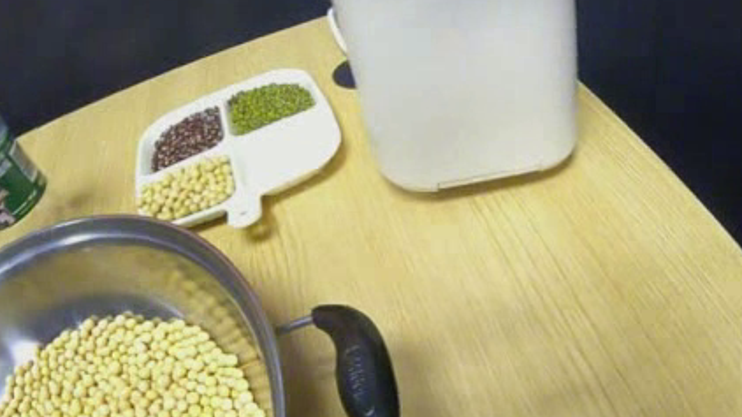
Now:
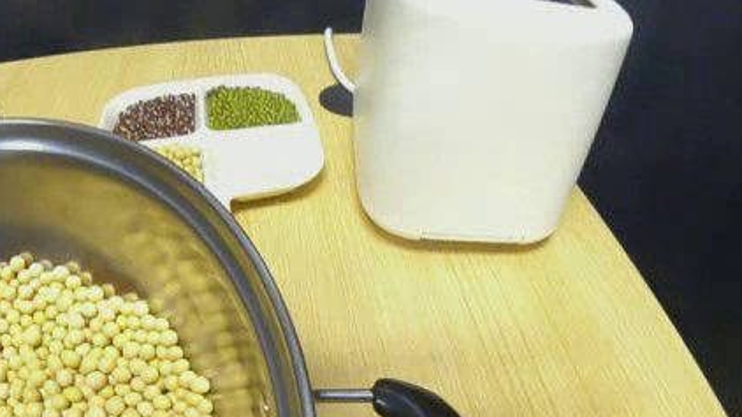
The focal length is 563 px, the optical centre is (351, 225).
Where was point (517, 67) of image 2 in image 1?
[461, 8]
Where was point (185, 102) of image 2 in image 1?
[210, 116]
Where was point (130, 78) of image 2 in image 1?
[159, 106]
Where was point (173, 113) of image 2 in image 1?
[201, 129]
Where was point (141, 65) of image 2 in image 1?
[166, 92]
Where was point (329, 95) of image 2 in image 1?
[341, 72]
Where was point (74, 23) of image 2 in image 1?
[102, 65]
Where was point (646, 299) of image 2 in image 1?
[683, 202]
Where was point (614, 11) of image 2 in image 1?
out of view
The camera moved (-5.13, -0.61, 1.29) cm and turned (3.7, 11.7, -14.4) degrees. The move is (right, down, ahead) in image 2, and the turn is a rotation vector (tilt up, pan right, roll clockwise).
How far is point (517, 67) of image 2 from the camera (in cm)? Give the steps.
Same point in image 1: (461, 8)
Lens distortion: too large to triangulate
Estimated depth: about 24.4 cm
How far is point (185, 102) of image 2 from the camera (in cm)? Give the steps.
Same point in image 1: (210, 116)
Lens distortion: too large to triangulate
Estimated depth: about 42.5 cm
